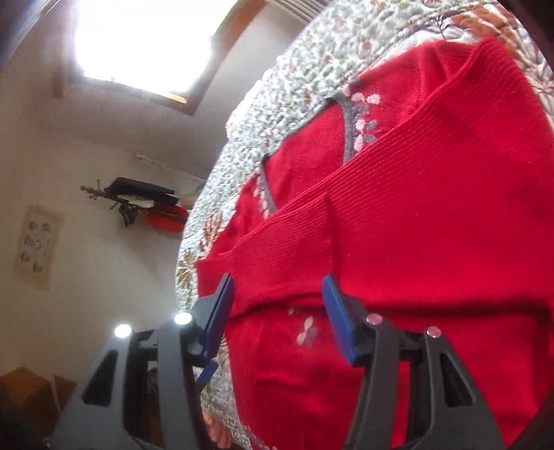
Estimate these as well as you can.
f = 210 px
### Give the depth of the point at (123, 237) relative to the camera. Report lengths in inches. Round it. Return JSON.
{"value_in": 75}

### What's the distance from my viewpoint to the ribbed cuff located at (287, 256) in inches? Round it. Return JSON.
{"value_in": 8}

### How far from the point at (342, 233) is the ribbed cuff located at (287, 256) in inches? Round it. Return JSON.
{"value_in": 3}

### Tell me which of the point at (211, 166) and the point at (316, 103) sits nearer to the lens. Return JSON.
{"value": "point at (316, 103)"}

### Camera distance of the point at (246, 142) in inches? Round it. Return JSON.
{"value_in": 14}

